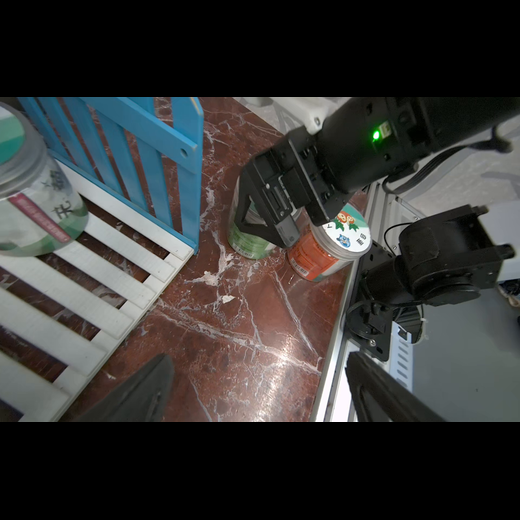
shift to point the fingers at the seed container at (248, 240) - left 0.6 inches, up 0.1 inches
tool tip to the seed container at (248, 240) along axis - 6.0 inches
